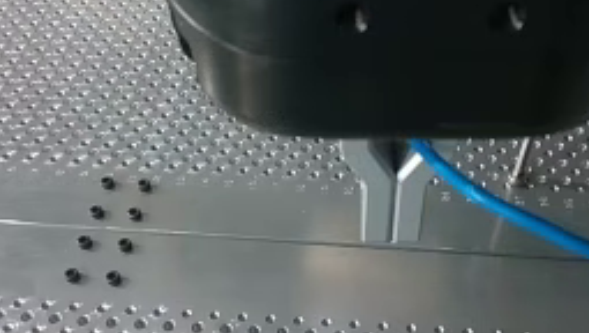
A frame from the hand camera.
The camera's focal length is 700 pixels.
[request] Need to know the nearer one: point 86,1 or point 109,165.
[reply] point 109,165
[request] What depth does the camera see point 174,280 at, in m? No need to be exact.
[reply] 0.52 meters
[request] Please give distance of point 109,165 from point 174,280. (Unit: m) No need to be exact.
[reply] 0.13 meters
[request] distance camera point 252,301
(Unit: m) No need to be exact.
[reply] 0.51 meters
